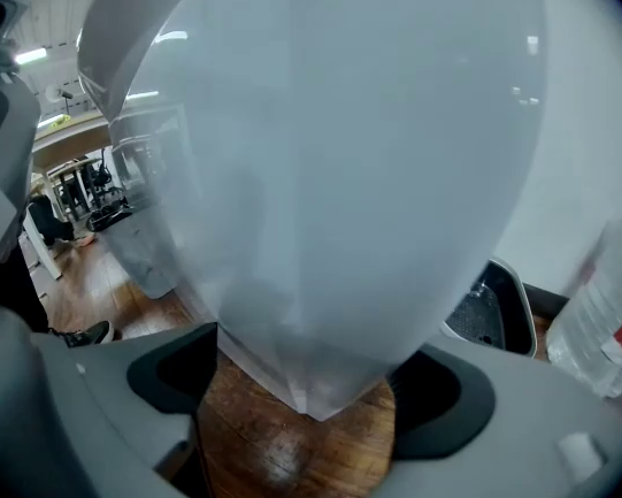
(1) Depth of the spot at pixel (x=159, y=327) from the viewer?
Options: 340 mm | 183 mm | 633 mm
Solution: 340 mm
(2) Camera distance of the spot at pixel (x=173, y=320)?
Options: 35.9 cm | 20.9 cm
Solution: 35.9 cm
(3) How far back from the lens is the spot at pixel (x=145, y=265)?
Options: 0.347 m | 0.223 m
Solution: 0.347 m
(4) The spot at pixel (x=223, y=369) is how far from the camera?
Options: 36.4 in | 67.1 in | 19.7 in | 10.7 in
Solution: 10.7 in
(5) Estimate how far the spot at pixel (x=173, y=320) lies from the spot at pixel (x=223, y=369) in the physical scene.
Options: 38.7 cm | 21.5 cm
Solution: 21.5 cm
